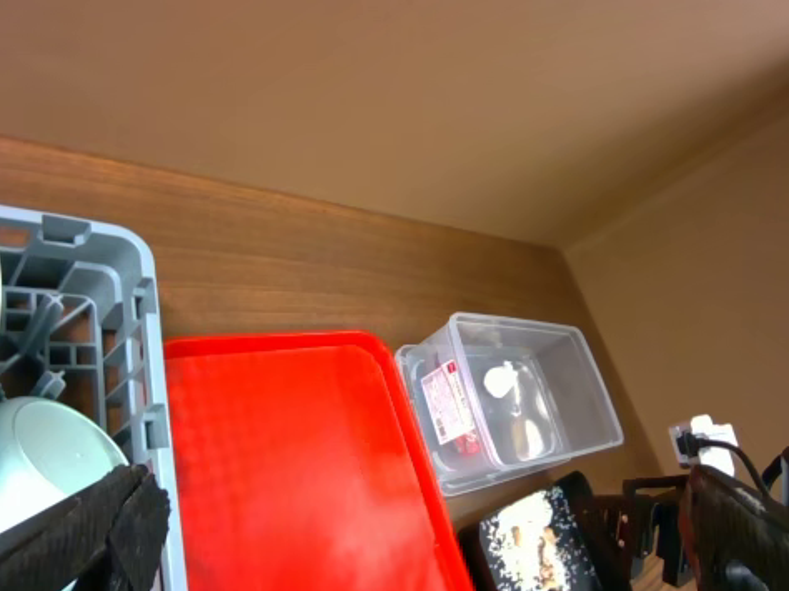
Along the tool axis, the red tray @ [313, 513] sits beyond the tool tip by 29 centimetres.
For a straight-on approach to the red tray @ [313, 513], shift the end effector 10 centimetres to the left and 32 centimetres down.
